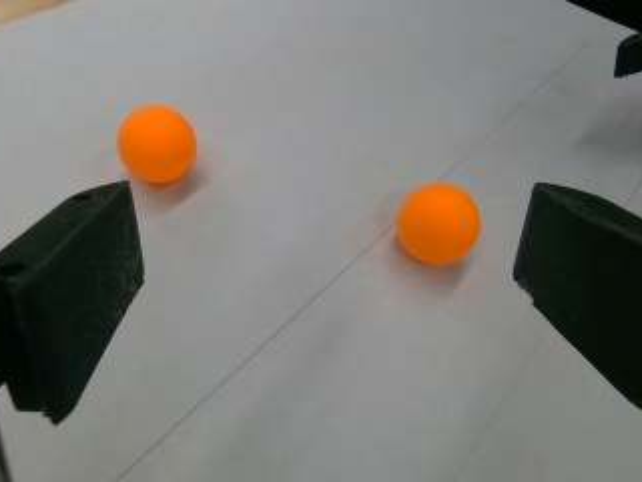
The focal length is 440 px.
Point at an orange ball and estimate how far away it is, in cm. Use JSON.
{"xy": [157, 143], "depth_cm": 21.4}
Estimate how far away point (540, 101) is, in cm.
32.7
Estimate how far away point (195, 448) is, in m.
0.167
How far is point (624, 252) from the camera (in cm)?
7.0
